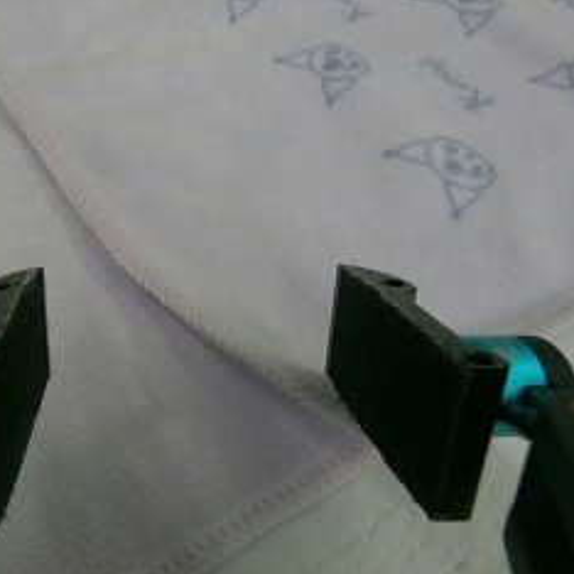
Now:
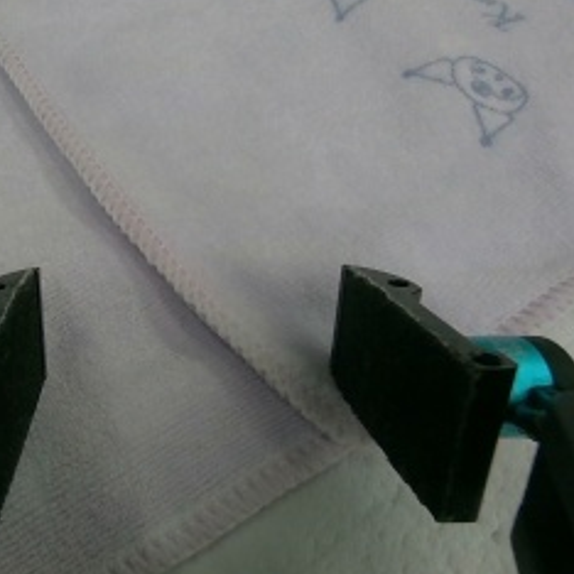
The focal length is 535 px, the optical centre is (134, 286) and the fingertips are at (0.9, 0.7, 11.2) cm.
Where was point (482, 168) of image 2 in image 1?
[451, 239]
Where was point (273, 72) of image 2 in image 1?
[270, 152]
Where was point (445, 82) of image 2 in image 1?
[420, 162]
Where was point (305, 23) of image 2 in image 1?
[299, 107]
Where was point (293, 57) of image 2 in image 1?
[287, 139]
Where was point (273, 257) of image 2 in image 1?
[268, 319]
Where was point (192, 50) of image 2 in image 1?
[199, 132]
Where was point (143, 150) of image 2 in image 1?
[156, 221]
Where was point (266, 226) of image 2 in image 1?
[261, 290]
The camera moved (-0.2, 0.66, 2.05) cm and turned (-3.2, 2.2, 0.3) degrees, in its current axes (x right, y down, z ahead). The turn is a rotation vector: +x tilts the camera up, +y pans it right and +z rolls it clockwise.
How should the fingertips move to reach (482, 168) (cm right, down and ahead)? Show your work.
In image 1: (451, 239)
Lens distortion: small
Corrected for the turn = (451, 239) rotated by (3.2, -2.2, -0.3) degrees = (425, 208)
Disparity in x = 425 − 482 = -57 px
Pixels from centre = 425 − 134 = 291 px
Depth = (focal length × move right − pixels from centre × move ahead) ÷ disparity = (535 × (-0.2) − 291 × 2.05) ÷ (-57) = (-107 − 596.55) ÷ (-57) = -703.55 ÷ (-57) = 12.3 cm
Right of the camera = (x − centre x) × depth ÷ focal length = (482 − 134) × 12.3 ÷ 535 = 8.0 cm
Down from the camera = (y − centre y) × depth ÷ focal length = (168 − 286) × 12.3 ÷ 535 = -2.7 cm
From the fingertips = (right, down, depth) − fingertips = (8.0, -2.7, 12.3) − (0.9, 0.7, 11.2) = (7.1, -3.4, 1.1) cm
Between the fingers? no
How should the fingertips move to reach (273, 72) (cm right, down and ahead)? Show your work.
In image 1: (270, 152)
Lens distortion: small
Corrected for the turn = (270, 152) rotated by (3.2, -2.2, -0.3) degrees = (249, 120)
Disparity in y = 120 − 72 = 48 px
Pixels from centre = 120 − 286 = -166 px
Depth = (focal length × move down − pixels from centre × move ahead) ÷ disparity = (535 × 0.66 − (-166) × 2.05) ÷ 48 = (353.1 − (-340.3)) ÷ 48 = 693.4 ÷ 48 = 14.4 cm
Right of the camera = (x − centre x) × depth ÷ focal length = (273 − 134) × 14.4 ÷ 535 = 3.7 cm
Down from the camera = (y − centre y) × depth ÷ focal length = (72 − 286) × 14.4 ÷ 535 = -5.8 cm
From the fingertips = (right, down, depth) − fingertips = (3.7, -5.8, 14.4) − (0.9, 0.7, 11.2) = (2.8, -6.5, 3.2) cm
Between the fingers? no
